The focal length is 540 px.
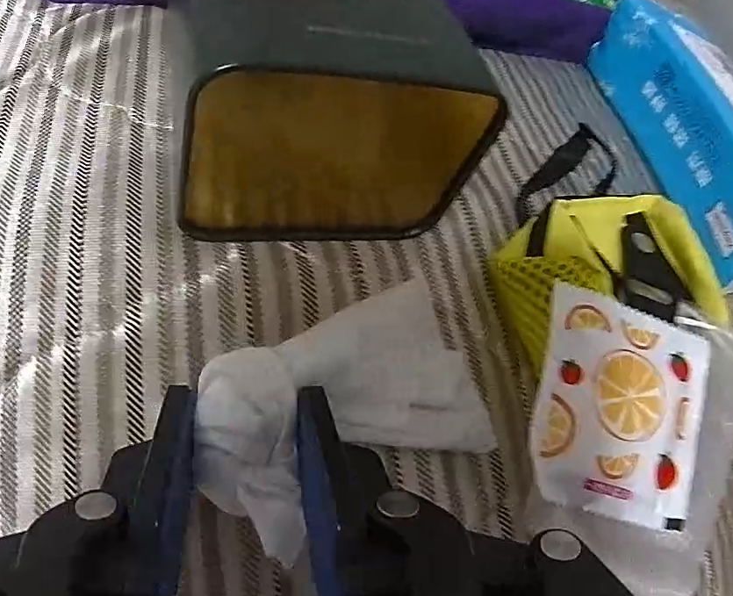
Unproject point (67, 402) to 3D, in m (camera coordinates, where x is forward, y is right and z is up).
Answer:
(0.115, -0.071, -0.027)

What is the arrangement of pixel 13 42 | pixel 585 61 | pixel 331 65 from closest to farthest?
pixel 331 65 < pixel 13 42 < pixel 585 61

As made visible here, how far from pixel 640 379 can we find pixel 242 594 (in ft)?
0.40

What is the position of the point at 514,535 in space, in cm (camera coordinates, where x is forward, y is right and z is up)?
(14.0, 4.5, -6.7)

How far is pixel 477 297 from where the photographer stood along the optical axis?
0.17 m

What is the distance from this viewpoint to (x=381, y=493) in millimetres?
84

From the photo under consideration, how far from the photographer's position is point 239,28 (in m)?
0.10

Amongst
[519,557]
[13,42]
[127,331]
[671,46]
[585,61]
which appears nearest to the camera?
[519,557]

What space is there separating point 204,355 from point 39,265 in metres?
0.05

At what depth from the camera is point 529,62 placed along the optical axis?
265 millimetres

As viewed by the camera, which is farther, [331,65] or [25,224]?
[25,224]

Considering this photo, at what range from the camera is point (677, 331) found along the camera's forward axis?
159 mm

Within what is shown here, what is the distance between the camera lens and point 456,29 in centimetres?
13.2

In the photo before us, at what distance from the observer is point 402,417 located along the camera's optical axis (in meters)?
0.14

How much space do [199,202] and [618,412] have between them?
5.08 inches

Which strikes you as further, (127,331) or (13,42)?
(13,42)

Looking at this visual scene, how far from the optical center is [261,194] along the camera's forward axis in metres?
0.14

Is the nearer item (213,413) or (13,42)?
(213,413)

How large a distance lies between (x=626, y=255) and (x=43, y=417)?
0.20 m

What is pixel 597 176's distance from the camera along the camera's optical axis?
0.765ft

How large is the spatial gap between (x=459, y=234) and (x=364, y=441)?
8.2cm

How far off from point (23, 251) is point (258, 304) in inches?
2.69

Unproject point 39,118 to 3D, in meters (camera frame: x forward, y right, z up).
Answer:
(0.150, -0.108, 0.061)
